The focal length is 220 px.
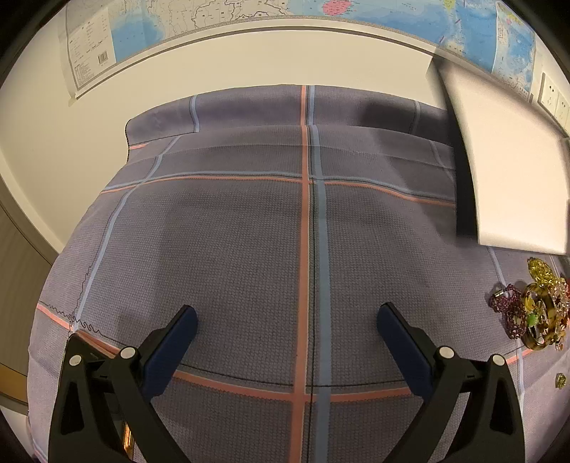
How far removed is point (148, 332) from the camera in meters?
0.10

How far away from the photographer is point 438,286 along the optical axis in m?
0.12

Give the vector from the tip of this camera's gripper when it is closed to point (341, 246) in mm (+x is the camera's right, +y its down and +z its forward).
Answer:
(36, -34, 6)

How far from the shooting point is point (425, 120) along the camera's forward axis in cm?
24.2

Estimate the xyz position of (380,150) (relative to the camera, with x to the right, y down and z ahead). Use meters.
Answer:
(0.106, -0.107, 0.210)

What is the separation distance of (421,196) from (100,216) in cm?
30.6

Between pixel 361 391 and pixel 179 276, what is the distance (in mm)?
123

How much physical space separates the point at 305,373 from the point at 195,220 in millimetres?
125

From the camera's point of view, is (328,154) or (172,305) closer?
(172,305)

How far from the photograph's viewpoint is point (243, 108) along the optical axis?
26.3cm

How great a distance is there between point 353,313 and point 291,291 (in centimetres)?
3.6

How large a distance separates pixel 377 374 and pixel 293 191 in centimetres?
13.7

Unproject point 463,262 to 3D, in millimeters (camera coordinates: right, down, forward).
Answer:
(136, 13, 126)

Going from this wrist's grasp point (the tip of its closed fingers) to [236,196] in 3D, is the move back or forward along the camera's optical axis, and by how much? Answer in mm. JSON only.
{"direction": "forward", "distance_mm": 33}

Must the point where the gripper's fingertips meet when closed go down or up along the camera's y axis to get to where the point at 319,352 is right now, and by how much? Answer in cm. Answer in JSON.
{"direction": "down", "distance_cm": 1.8}

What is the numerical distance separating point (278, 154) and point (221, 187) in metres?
0.07

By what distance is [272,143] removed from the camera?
0.21 m

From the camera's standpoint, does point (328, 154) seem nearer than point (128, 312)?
No

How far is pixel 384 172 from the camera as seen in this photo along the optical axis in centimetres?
18.5

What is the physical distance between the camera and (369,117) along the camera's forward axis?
257 millimetres

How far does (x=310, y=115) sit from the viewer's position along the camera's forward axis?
266mm

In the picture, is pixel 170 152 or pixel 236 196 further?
pixel 170 152

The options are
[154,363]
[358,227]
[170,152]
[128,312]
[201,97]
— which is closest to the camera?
[154,363]

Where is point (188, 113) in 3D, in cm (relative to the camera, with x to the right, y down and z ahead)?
(-15.0, -20.5, 26.7)

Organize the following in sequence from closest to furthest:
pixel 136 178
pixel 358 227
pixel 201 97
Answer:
pixel 358 227 < pixel 136 178 < pixel 201 97

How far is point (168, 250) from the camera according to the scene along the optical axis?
0.14 meters

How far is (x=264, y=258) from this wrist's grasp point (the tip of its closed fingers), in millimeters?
30
